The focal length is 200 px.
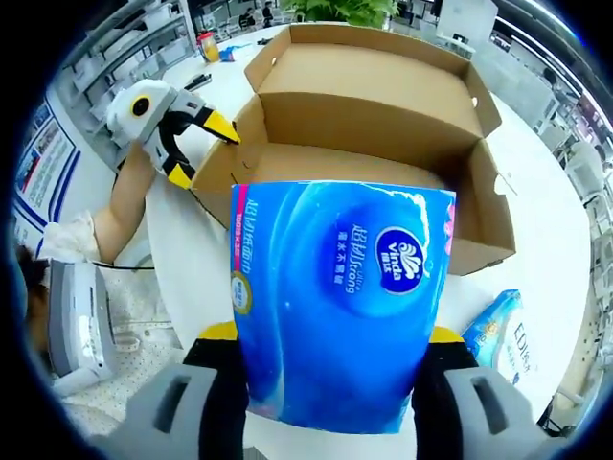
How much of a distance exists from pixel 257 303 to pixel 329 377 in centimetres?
4.0

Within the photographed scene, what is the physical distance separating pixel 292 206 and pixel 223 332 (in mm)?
72

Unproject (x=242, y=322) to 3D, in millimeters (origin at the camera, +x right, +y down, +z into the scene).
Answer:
(-33, 37, 73)

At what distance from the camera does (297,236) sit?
7.0 cm

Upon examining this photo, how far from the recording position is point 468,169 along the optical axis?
0.199m

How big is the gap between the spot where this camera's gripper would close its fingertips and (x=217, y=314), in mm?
147

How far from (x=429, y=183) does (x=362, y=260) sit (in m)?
0.239

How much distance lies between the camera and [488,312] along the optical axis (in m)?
0.159

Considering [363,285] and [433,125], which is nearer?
[363,285]

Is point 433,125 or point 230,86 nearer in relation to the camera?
point 433,125

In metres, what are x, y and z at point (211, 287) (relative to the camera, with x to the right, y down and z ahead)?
(-0.129, 0.063, 0.202)

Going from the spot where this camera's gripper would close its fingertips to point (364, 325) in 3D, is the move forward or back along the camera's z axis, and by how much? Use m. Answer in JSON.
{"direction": "back", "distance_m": 0.063}

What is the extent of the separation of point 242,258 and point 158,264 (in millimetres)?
245

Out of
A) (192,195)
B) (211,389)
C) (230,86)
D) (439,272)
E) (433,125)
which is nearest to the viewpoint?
(211,389)

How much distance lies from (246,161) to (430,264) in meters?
0.228

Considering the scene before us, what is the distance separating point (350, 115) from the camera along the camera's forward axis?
8.15 inches

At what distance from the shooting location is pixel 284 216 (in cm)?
7.1

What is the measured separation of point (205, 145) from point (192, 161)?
0.040 metres

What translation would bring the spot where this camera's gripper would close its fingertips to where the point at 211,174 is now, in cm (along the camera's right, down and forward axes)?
(-11.6, -11.1, 3.6)

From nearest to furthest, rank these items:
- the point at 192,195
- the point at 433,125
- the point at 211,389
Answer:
the point at 211,389 < the point at 433,125 < the point at 192,195

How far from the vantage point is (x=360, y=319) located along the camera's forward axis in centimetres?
6.4

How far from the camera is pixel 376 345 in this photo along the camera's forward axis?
0.063 meters

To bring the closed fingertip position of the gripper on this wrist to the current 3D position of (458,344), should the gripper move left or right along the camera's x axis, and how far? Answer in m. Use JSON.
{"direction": "right", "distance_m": 0.055}

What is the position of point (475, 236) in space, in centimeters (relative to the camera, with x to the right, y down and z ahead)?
(17.1, 0.3, 17.9)

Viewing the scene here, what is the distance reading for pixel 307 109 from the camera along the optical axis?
0.210 meters

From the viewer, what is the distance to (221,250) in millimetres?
220

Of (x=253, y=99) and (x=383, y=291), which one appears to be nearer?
(x=383, y=291)
